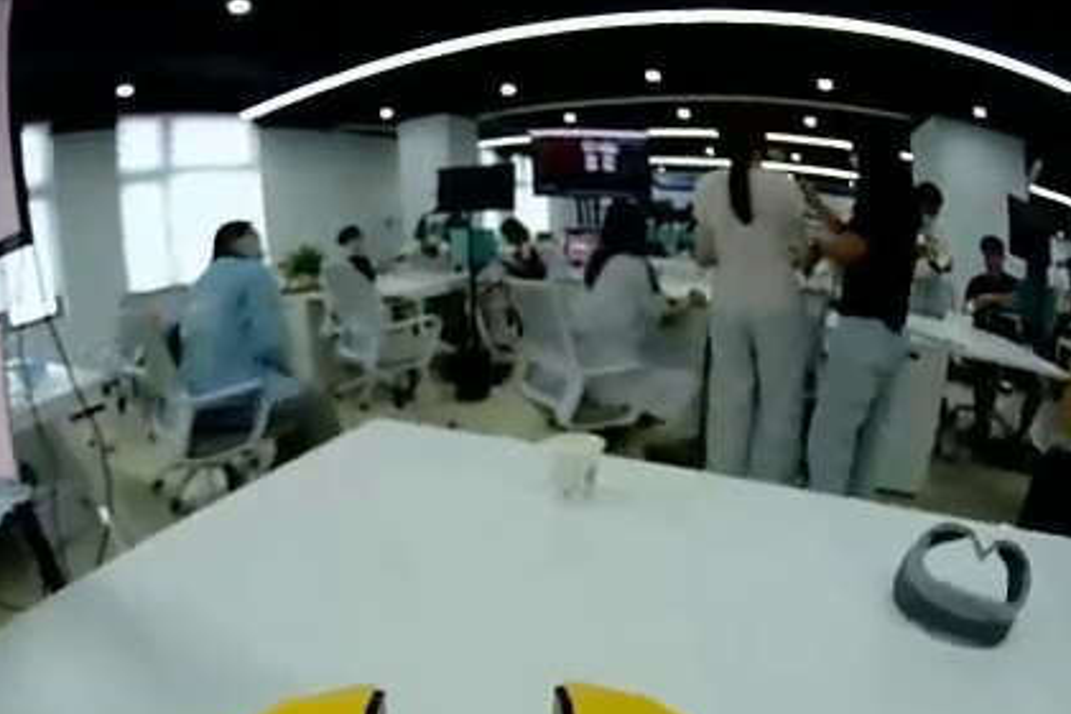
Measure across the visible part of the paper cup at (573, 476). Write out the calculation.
Physical size ≈ 8.7 cm
Endpoints: (573, 434), (573, 501)
Apparent size = 501 − 434 = 67 px
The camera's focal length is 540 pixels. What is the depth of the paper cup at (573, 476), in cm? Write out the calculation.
Distance = focal length × physical size ÷ apparent size = 540 × 8.7 ÷ 67 = 70.1 cm
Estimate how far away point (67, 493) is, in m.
1.862
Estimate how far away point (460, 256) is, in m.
3.738
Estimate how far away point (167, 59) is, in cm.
286.7
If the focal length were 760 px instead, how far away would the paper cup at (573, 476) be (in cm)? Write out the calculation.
Distance = focal length × physical size ÷ apparent size = 760 × 8.7 ÷ 67 = 98.7 cm
